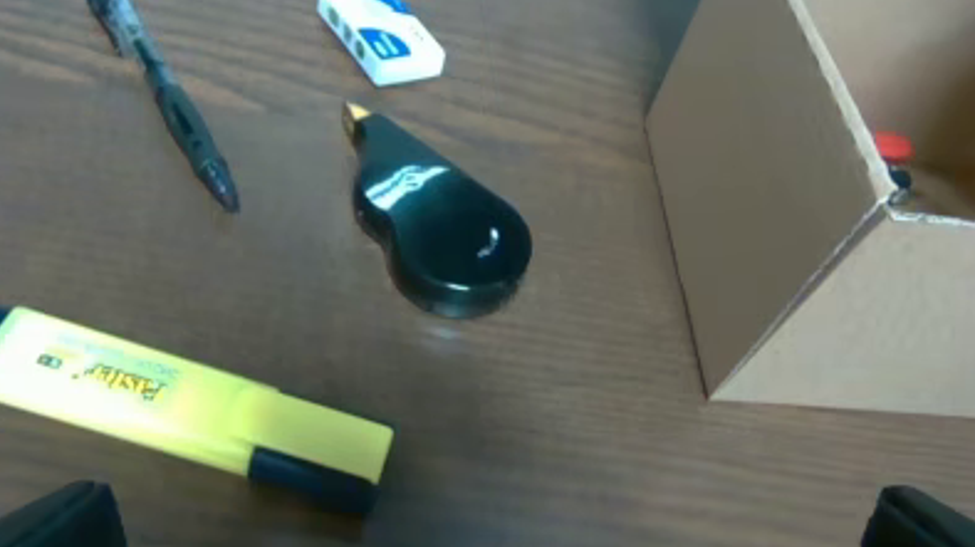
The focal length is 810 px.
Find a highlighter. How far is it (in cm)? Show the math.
Location: (30, 360)
Edge pixels: (154, 446), (182, 359)
Span in the image = √((182 − 154)² + (446 − 359)²) = 91 px
Actual span ≈ 2.3 cm
Depth = focal length × actual span / span in the image = 810 × 2.3 / 91 = 20.5 cm
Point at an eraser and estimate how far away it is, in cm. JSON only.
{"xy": [389, 43], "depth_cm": 31.5}
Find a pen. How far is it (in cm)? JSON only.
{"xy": [110, 1], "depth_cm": 30.7}
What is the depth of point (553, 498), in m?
0.23
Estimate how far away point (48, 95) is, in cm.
28.2
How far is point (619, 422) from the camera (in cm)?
25.0
